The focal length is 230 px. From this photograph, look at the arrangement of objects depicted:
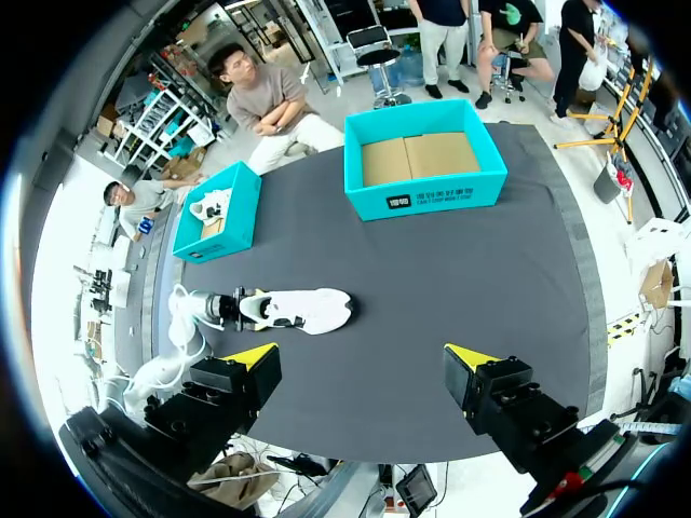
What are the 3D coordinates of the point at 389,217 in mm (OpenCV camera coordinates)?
(70, -128, 592)

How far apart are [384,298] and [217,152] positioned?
3451 mm

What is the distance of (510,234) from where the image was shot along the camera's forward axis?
1.600 ft

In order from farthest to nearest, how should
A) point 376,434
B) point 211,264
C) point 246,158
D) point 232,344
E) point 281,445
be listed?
point 246,158 → point 211,264 → point 232,344 → point 281,445 → point 376,434

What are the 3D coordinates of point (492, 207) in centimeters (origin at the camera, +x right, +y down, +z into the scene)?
(34.5, -15.4, 51.8)

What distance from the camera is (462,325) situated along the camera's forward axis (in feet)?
1.54

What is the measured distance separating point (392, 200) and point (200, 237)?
863 mm

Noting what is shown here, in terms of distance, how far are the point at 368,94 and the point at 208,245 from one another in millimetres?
2310

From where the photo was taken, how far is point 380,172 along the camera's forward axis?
2.090 feet

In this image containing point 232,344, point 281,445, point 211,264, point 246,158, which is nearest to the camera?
point 281,445

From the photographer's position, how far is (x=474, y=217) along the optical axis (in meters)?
0.53

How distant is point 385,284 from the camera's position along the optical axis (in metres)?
0.55

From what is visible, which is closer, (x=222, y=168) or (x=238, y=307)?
(x=238, y=307)

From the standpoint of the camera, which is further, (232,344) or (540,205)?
(232,344)

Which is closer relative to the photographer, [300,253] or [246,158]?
[300,253]

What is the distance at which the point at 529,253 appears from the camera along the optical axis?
461 mm

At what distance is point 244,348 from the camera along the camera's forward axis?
0.62 meters

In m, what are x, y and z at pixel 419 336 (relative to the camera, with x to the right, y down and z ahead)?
(0.130, 0.162, 0.492)

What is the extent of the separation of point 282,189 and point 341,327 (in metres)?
0.52

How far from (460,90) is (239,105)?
6.642 feet

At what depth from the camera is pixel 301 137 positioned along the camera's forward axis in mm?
1250

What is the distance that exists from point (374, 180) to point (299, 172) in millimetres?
294

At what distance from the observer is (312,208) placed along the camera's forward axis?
0.68 metres
